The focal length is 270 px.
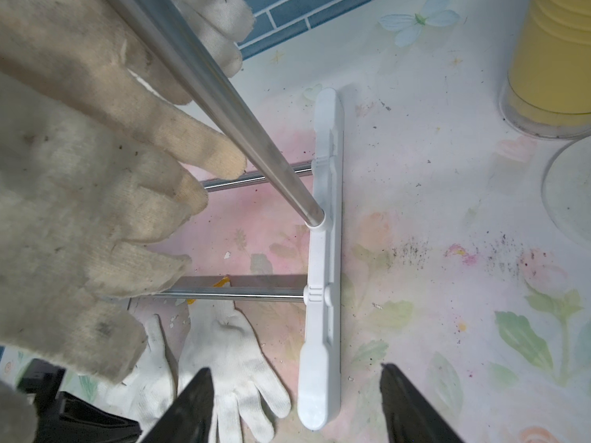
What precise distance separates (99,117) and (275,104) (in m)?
0.373

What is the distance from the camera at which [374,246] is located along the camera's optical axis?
322 millimetres

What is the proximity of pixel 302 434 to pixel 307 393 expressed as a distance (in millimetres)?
65

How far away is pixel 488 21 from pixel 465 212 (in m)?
0.260

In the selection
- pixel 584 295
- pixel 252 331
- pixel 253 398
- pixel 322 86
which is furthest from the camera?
pixel 322 86

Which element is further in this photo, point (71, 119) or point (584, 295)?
point (584, 295)

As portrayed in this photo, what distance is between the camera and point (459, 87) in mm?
349

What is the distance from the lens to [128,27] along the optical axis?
12.4cm

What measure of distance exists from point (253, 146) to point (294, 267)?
199 mm

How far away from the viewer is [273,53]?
53.1 cm

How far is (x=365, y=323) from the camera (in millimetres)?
297

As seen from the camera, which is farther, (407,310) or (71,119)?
(407,310)

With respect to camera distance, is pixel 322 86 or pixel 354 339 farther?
pixel 322 86

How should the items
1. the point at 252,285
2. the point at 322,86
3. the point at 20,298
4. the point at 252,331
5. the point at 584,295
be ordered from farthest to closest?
the point at 322,86 > the point at 252,285 > the point at 252,331 > the point at 584,295 > the point at 20,298

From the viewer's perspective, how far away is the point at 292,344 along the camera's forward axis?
320 mm

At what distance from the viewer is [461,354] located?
0.257 m

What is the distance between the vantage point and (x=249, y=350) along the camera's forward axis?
332 millimetres

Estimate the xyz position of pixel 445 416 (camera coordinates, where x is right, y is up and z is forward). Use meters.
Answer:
(0.138, -0.168, 0.247)

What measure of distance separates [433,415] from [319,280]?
21.9 centimetres

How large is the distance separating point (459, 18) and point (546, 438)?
0.464 meters

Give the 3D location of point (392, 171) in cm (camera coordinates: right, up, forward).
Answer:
(12.4, 5.9, 34.6)

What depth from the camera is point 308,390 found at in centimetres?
25.6

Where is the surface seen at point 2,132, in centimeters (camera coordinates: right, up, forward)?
(-12.4, 3.5, 11.0)
